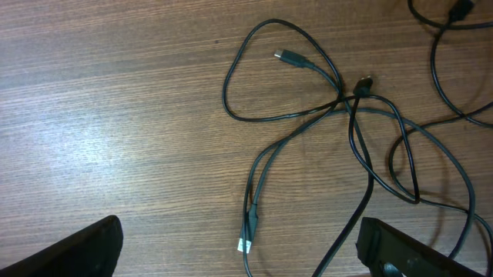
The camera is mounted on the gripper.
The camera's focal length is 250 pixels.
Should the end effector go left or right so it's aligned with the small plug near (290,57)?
right
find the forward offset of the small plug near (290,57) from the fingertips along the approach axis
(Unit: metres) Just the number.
0.192
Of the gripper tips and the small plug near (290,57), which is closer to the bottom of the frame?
the gripper tips
